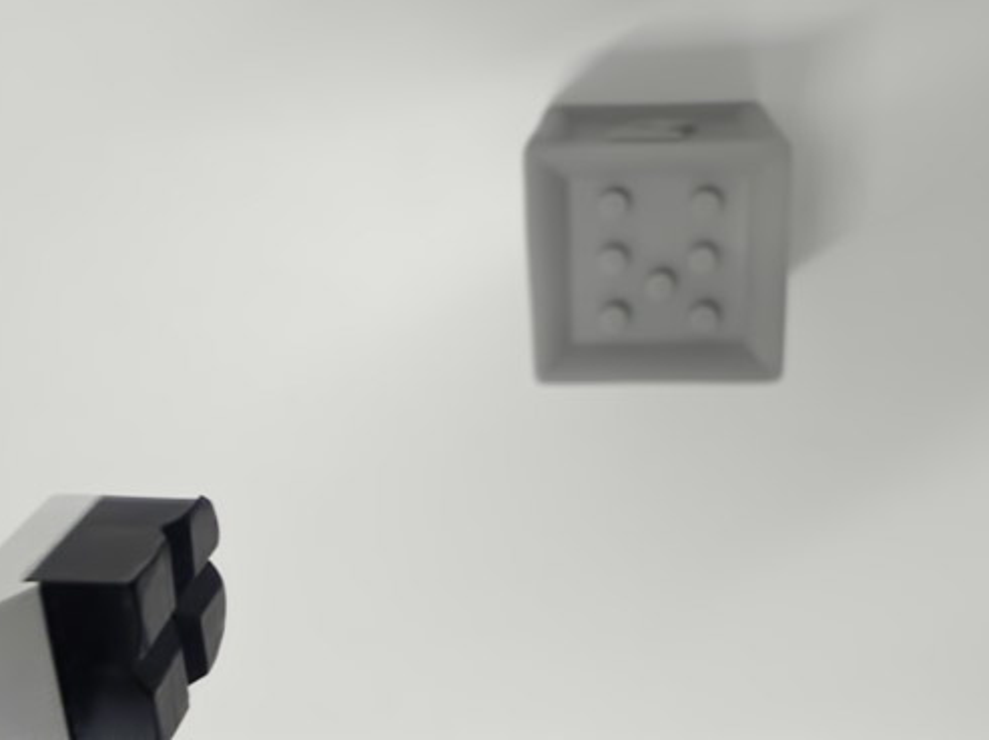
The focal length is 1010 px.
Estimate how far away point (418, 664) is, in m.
0.310
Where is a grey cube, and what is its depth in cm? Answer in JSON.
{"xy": [656, 203], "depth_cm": 21.4}
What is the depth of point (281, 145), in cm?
26.3
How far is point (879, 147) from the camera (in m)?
0.260
